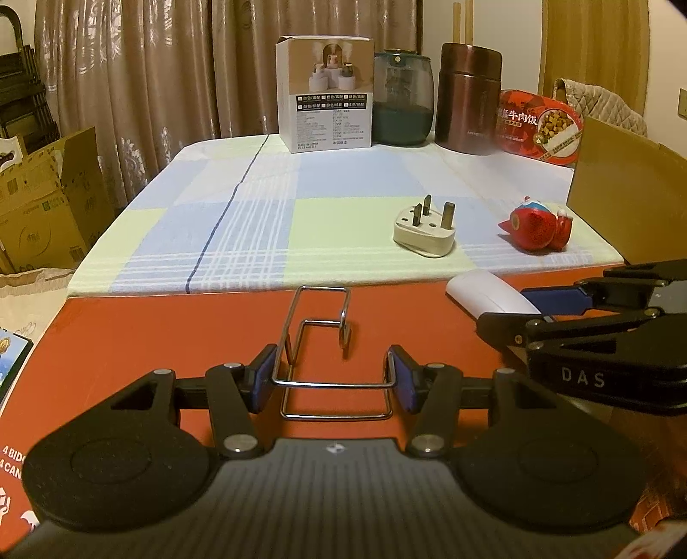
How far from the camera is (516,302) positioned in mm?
178

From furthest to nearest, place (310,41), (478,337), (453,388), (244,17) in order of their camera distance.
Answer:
(244,17) > (310,41) > (478,337) > (453,388)

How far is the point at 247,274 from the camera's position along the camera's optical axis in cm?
23.0

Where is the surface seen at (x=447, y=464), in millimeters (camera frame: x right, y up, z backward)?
(23, -39, -54)

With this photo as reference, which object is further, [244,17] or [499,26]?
[244,17]

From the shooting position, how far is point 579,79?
501 mm

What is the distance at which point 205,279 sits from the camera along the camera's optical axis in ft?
0.735

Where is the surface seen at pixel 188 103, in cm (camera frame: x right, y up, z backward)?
(-64.8, 74.7, -117.3)

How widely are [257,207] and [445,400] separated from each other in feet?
0.927

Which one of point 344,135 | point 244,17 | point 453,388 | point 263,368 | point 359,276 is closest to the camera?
point 453,388

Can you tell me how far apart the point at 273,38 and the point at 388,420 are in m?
1.434

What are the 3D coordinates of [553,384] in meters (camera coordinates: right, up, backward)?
(0.086, -0.044, -0.100)

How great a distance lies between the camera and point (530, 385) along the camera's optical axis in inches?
3.07

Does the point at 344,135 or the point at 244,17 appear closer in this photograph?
the point at 344,135

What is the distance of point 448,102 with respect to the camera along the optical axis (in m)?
0.465

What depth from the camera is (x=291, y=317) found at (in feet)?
0.639

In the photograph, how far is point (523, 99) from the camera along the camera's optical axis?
469 millimetres

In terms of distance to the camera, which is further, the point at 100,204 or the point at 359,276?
the point at 100,204

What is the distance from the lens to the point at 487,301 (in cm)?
18.8

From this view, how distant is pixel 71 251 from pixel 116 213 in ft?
2.391

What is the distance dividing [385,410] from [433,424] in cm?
8.5

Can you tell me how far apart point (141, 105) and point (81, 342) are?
1.437 meters

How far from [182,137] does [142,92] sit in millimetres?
312
